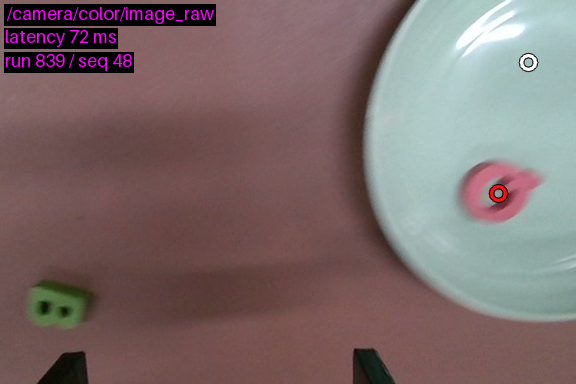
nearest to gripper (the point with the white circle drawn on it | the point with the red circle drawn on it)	point with the red circle drawn on it
